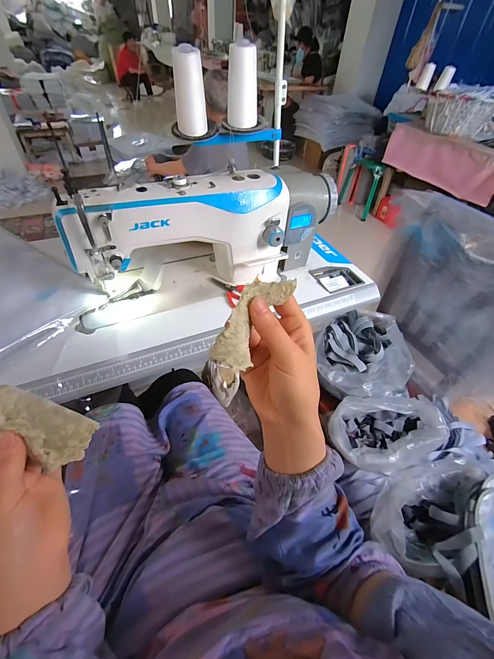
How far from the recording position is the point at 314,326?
859 millimetres

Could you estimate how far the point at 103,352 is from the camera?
0.568 m

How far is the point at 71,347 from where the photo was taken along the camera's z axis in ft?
1.854

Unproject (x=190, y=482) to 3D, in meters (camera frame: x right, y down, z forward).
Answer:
(-0.098, 0.265, 0.505)

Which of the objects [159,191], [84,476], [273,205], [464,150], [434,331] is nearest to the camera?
[84,476]

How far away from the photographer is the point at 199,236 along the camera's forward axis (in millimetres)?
606

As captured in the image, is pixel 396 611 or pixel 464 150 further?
pixel 464 150

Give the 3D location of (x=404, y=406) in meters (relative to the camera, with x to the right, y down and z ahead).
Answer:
(0.414, 0.203, 0.766)

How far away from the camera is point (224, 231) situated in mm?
619

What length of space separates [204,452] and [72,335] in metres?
0.351

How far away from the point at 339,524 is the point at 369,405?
0.531 m

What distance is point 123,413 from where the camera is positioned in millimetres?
591

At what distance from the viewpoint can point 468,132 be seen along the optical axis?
6.279 feet

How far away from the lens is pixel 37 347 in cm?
54.0

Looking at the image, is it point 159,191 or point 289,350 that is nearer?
point 289,350

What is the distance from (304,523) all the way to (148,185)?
582mm

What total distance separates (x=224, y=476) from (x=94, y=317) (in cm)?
41.5

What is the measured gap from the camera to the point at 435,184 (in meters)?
2.165

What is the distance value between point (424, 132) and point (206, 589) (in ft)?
8.996

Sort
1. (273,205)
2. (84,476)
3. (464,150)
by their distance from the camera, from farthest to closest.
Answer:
1. (464,150)
2. (273,205)
3. (84,476)

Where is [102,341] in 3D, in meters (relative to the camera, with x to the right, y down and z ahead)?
(-0.290, 0.025, 0.587)

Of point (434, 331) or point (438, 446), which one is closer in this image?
point (438, 446)

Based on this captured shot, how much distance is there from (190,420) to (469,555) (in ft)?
2.030
